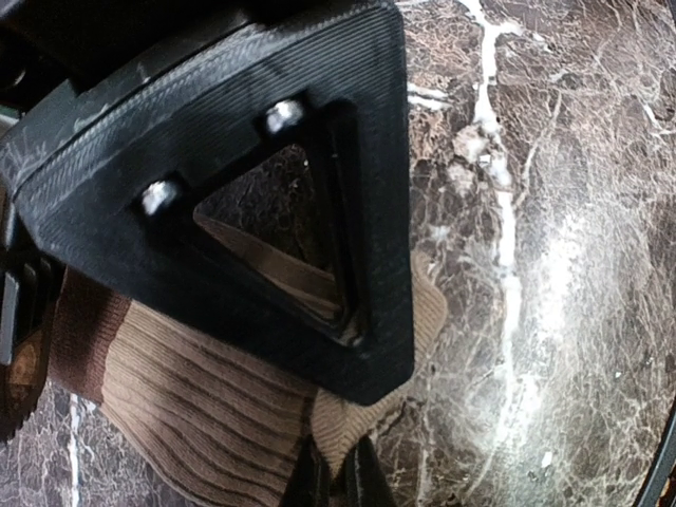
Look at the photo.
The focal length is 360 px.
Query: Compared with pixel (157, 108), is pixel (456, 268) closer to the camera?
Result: No.
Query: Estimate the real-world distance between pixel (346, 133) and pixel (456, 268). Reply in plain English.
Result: Around 6.4 centimetres, point to point.
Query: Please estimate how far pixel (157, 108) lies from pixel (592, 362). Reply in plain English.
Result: About 12.3 centimetres, straight-line.
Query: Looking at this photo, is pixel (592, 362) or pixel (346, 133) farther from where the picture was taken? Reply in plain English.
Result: Pixel (592, 362), I'd say.
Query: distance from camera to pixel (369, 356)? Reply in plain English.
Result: Close to 7.5 centimetres.
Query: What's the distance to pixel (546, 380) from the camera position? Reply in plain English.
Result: Pixel (546, 380) sits about 8.9 centimetres away.
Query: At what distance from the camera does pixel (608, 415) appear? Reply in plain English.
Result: 8.0 centimetres, roughly.
